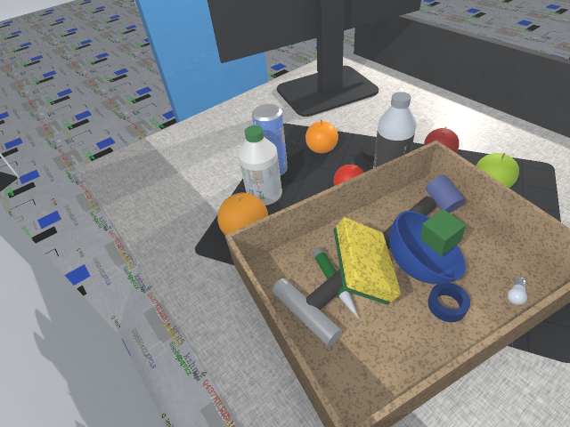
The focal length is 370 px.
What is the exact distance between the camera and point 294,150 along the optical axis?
78.3cm

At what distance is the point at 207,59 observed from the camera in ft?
6.092

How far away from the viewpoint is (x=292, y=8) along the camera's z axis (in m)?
0.770

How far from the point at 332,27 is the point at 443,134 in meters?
0.342

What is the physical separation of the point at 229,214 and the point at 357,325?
0.247m

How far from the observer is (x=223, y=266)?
592 millimetres

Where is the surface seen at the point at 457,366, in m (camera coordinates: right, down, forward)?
(0.178, 0.159, 0.384)

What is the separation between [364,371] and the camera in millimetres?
459

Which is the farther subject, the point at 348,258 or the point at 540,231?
the point at 540,231

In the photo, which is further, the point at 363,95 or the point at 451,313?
the point at 363,95

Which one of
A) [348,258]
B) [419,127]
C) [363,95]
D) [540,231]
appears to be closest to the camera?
[348,258]

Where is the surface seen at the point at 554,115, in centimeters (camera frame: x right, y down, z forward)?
(58.2, -21.2, 80.2)

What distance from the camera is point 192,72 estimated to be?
184.5cm

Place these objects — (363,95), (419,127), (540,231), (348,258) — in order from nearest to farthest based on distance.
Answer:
(348,258) → (540,231) → (419,127) → (363,95)

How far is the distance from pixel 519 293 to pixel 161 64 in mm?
1717

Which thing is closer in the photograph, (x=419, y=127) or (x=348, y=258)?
(x=348, y=258)

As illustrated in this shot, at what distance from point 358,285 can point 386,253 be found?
87 mm

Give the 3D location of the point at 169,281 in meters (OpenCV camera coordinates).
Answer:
(-0.180, 0.106, 0.581)

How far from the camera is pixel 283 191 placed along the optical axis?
699 mm

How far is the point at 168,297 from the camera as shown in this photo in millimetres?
561

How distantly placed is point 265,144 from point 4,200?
1689 millimetres

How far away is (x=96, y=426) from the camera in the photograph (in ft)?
1.701

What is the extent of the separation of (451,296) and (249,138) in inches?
14.98
